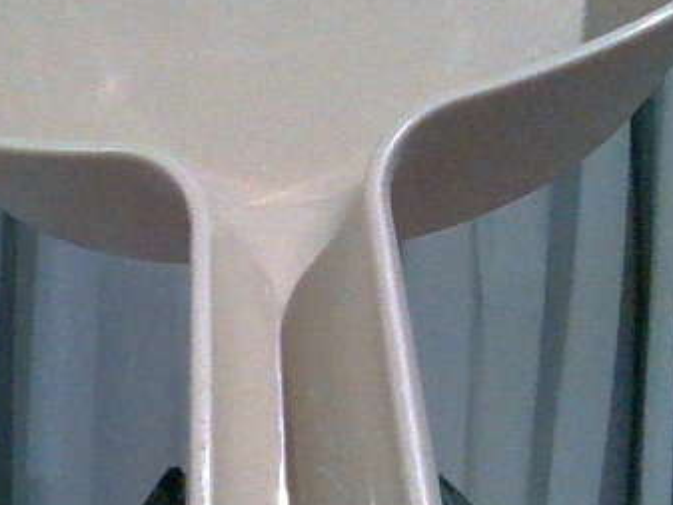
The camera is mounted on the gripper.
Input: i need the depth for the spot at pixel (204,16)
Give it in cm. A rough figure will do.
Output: 21
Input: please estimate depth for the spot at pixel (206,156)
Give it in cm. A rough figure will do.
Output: 19
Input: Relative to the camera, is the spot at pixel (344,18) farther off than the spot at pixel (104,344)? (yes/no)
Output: No
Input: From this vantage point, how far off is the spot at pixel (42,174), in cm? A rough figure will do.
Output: 12
